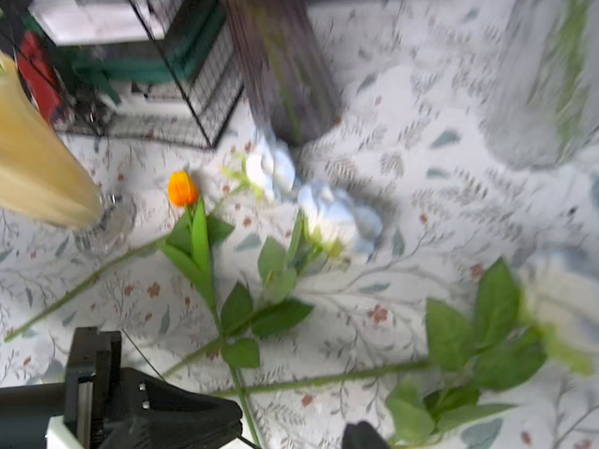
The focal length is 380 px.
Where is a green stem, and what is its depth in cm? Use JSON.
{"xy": [153, 245], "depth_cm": 46.7}
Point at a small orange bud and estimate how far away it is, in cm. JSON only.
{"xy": [183, 188], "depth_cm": 45.2}
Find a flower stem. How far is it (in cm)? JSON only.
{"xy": [266, 389], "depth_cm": 34.4}
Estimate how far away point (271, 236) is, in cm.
41.4
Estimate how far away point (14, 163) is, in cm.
34.5
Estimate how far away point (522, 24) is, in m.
0.260
